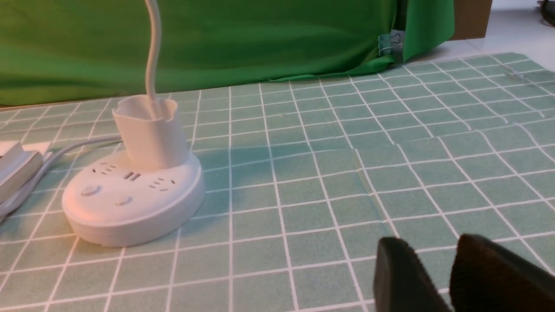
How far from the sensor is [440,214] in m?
0.36

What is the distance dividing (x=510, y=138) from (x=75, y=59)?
1.948 feet

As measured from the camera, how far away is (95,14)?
1.811 ft

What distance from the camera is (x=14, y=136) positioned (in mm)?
544

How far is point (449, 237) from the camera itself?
33.4cm

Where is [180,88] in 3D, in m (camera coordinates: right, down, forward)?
(-0.167, -0.120, 0.628)

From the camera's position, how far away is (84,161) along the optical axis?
47.7cm

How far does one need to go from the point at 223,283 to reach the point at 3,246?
8.75 inches

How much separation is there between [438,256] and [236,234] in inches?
6.81

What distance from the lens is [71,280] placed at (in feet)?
1.08

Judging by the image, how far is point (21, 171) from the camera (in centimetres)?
42.7

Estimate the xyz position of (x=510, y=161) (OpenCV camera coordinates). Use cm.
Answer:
(23.4, -0.2, 41.1)

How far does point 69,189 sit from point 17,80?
31.3 cm

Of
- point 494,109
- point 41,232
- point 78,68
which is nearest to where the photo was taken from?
point 41,232

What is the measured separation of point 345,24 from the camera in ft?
2.00

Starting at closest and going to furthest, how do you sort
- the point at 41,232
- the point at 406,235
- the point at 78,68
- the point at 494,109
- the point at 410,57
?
the point at 406,235
the point at 41,232
the point at 494,109
the point at 78,68
the point at 410,57

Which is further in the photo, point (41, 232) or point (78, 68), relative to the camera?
point (78, 68)

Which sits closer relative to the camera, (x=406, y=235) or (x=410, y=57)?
(x=406, y=235)

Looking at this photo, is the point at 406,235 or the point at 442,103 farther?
the point at 442,103

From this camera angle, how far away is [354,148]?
0.46 meters

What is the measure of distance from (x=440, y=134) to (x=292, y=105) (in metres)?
0.20

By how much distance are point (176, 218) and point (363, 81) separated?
1.215 ft

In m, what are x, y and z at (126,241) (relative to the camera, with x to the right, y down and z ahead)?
(-0.142, 0.070, 0.352)
